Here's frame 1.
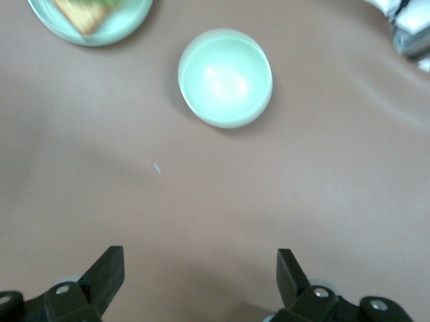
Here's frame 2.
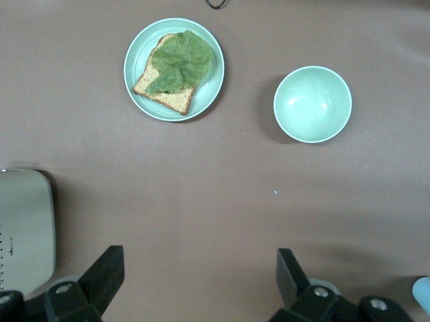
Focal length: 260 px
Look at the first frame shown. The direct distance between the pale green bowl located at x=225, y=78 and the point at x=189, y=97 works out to 76 millimeters.
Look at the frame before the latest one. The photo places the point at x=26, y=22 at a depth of 422 millimeters.
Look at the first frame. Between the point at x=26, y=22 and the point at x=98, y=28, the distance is 122 millimeters.
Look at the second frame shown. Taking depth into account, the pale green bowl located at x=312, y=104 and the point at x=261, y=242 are 292 millimeters apart.
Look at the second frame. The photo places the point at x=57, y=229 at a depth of 567 millimeters.
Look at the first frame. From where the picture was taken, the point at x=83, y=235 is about 435 millimeters away.
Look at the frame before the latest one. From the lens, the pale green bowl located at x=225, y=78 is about 424 millimeters away.
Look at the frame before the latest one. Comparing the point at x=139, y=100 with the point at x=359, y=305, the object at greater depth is the point at x=139, y=100.
